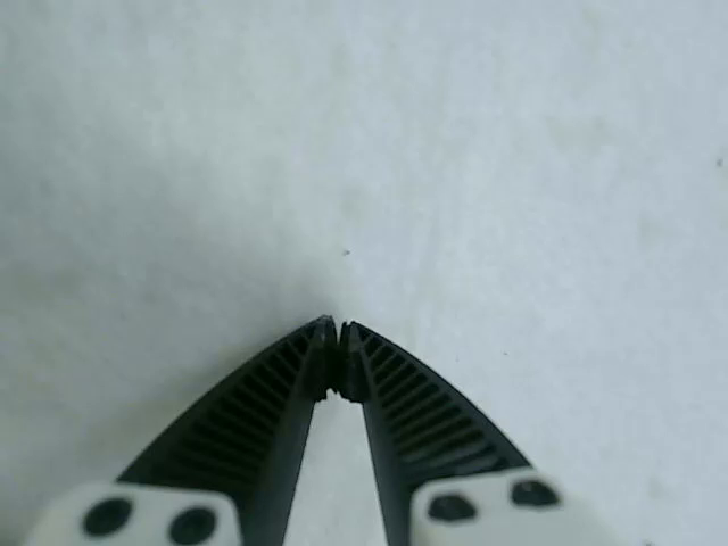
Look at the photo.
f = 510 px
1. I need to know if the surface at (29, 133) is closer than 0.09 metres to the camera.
no
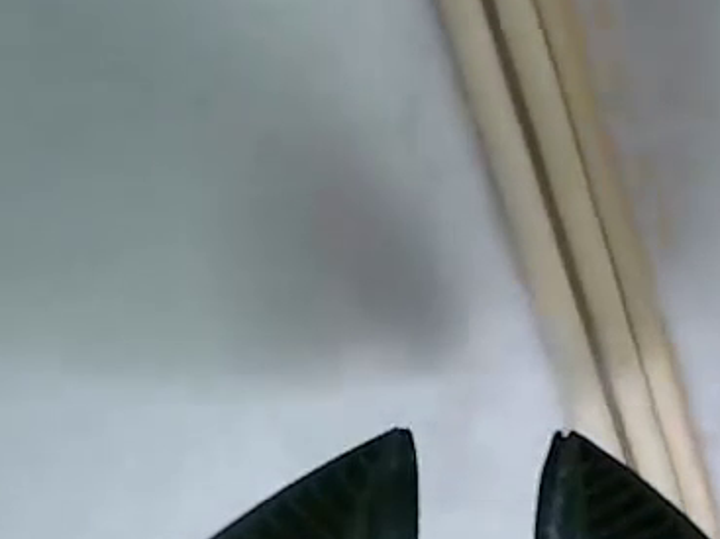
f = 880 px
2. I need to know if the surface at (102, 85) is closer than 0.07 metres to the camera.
no
